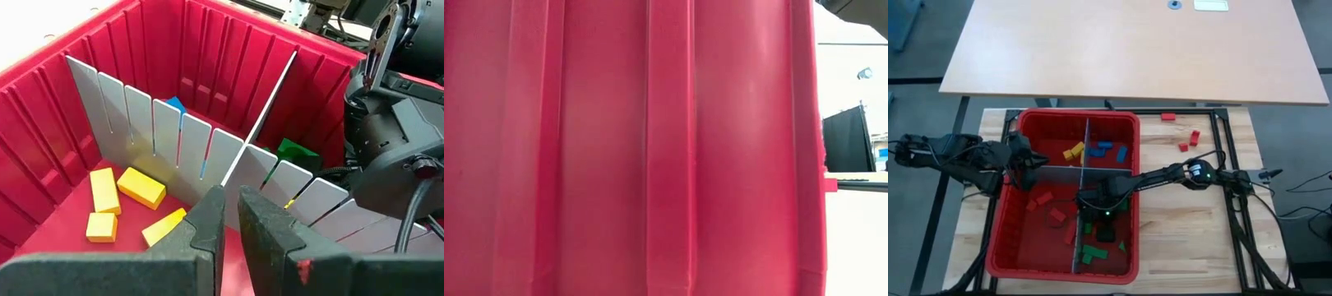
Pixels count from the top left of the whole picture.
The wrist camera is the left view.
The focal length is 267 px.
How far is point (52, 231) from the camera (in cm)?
31.7
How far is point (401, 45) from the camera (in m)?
0.19
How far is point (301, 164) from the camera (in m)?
0.37
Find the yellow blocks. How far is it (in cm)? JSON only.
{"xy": [139, 187], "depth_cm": 35.0}
